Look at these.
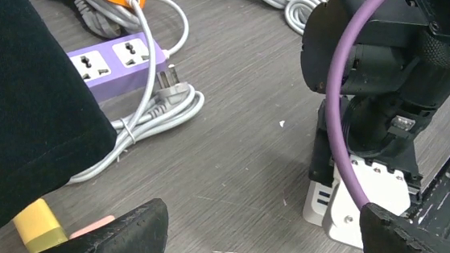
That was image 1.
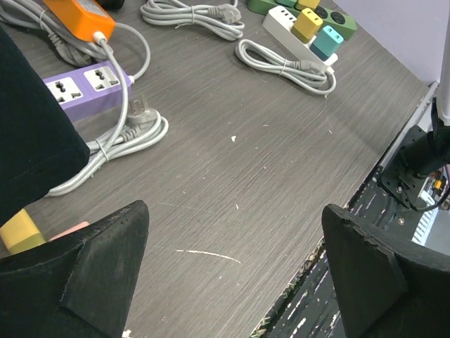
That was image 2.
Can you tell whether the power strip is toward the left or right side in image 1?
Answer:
Left.
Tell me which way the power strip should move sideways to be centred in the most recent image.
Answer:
Right.
